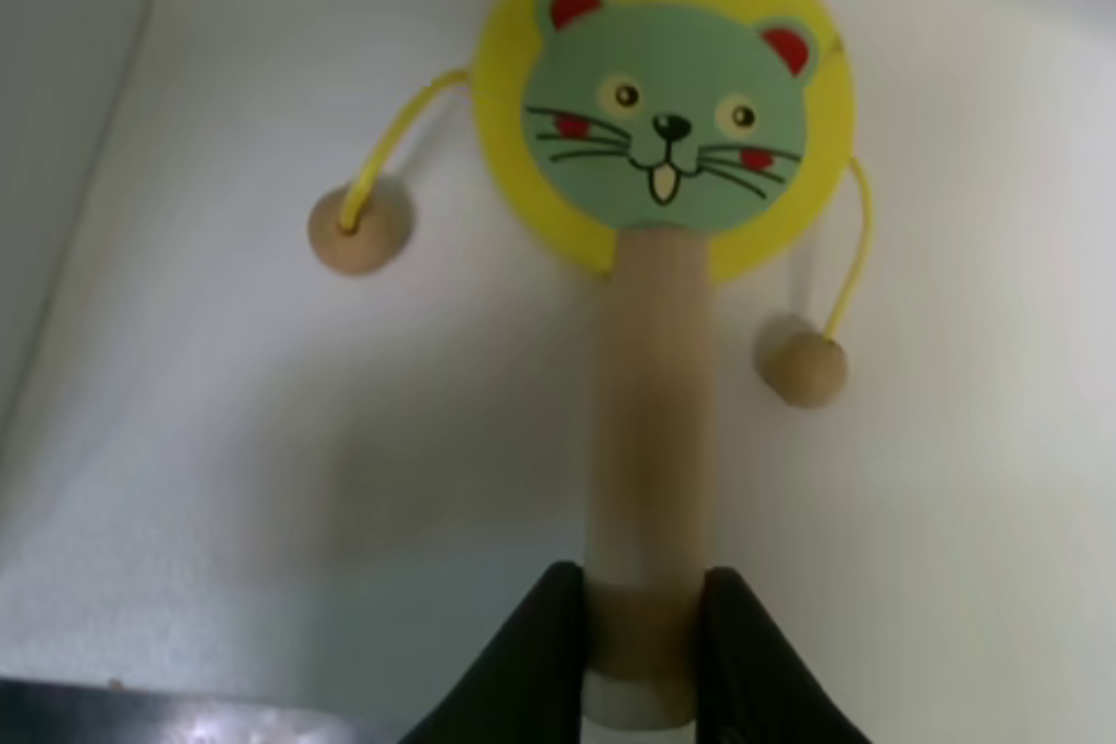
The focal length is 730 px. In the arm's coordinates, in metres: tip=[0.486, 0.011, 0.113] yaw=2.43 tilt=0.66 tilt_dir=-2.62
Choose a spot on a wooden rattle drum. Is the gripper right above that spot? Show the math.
Wooden rattle drum: at (665, 109)
Spot straight below the gripper: (643, 574)
Error right in the image ≈ 0.000 m
Error up in the image ≈ 0.065 m
Image right, in the arm's axes = (cos(yaw), sin(yaw)) = (cos(2.43), sin(2.43)) = (-0.757, 0.653)
Image up, in the arm's axes = (-sin(yaw), cos(yaw)) = (-0.653, -0.757)
Move = error right * image right + error up * image up = 0.000 * (-0.757, 0.653) + 0.065 * (-0.653, -0.757) = (-0.042, -0.049) m
Target = tip + move = (0.486, 0.011) + (-0.042, -0.049) = (0.444, -0.038) m
Distance to move = sqrt((-0.042)^2 + (-0.049)^2) = 0.065 m
Lined up (within 0.02 m)? 0.065 >= 0.02, so no
